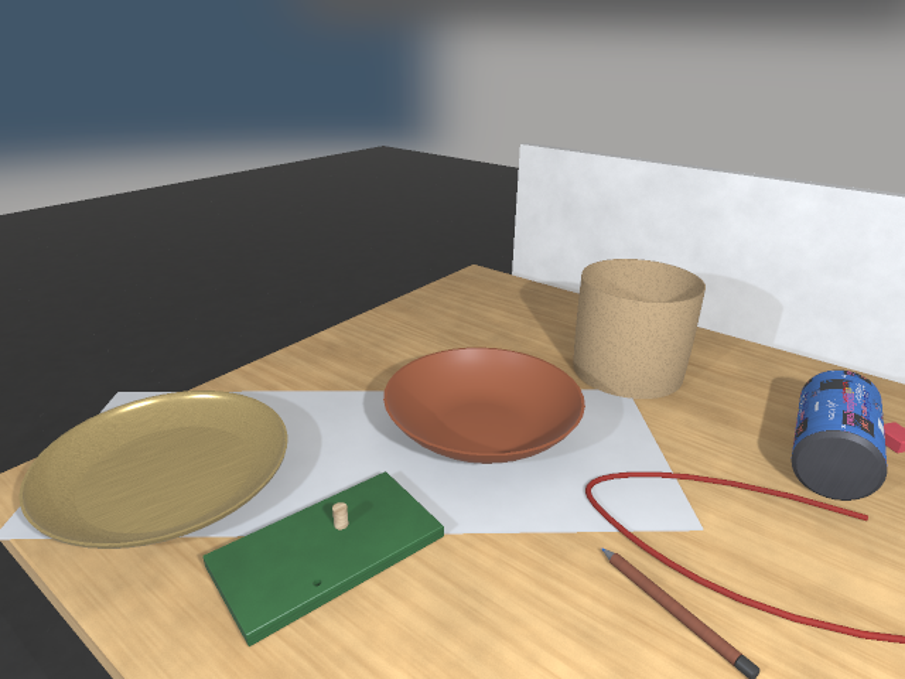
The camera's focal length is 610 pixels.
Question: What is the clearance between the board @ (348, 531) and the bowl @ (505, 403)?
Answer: 34mm.

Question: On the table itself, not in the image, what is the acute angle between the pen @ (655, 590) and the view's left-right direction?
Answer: 54°.

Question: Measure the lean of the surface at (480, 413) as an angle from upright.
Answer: 90°.

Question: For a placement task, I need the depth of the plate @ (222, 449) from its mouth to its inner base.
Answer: 20mm.

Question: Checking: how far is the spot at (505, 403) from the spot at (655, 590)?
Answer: 247mm.

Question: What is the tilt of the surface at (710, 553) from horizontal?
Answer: 0°.

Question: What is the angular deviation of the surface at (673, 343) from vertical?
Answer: 1°.

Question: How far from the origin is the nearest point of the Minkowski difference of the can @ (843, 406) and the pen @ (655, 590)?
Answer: 183mm.

